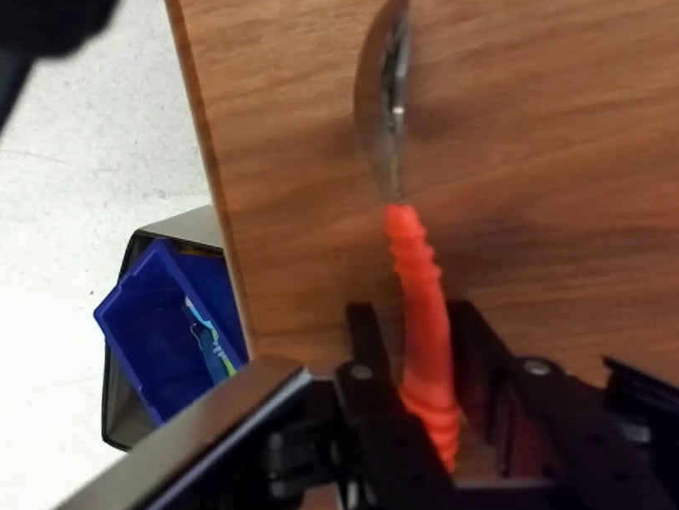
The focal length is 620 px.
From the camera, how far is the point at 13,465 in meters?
1.057

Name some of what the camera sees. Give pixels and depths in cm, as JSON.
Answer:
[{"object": "orange spoon", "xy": [415, 250], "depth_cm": 16.7}, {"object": "bench", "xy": [617, 179], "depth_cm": 16.4}]

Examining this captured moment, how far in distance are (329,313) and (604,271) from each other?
76 mm

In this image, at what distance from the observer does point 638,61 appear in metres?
0.158

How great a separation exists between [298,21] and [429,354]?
94 mm

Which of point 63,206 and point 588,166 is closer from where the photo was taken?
point 588,166

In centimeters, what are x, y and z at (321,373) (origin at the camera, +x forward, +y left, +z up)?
(18.0, 0.5, -3.5)

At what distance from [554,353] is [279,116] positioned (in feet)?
0.330

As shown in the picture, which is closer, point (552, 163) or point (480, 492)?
point (480, 492)

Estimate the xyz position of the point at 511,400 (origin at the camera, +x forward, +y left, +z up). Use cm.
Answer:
(12.4, -3.4, -2.9)

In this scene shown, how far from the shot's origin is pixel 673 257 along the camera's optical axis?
6.52 inches

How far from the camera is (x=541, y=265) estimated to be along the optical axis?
0.170 m

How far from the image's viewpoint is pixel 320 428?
0.117 metres

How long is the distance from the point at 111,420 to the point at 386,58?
67.3 cm

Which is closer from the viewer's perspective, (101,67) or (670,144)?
(670,144)

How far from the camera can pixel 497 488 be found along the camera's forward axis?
9.6 cm

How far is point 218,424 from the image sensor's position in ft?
0.349

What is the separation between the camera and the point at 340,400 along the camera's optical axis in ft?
0.404
